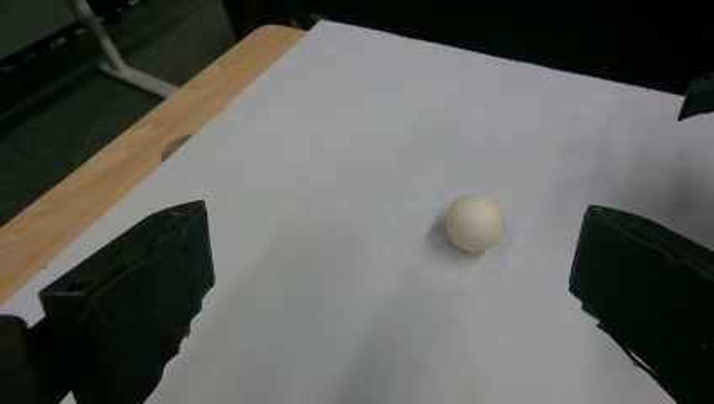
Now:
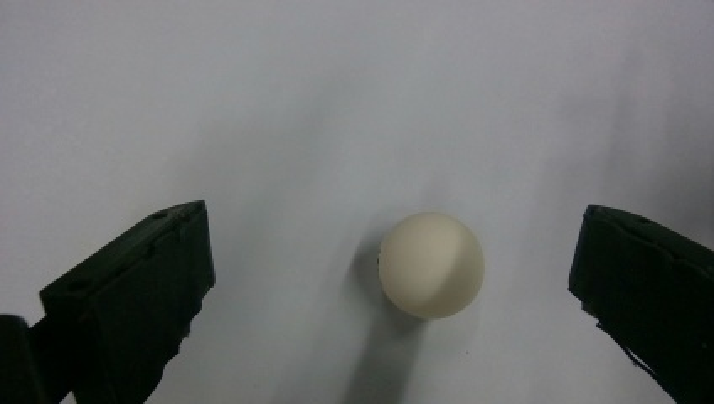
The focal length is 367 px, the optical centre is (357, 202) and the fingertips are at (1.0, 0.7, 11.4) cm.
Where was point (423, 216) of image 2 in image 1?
[470, 197]
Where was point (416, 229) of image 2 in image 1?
[466, 202]
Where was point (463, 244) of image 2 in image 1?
[494, 213]
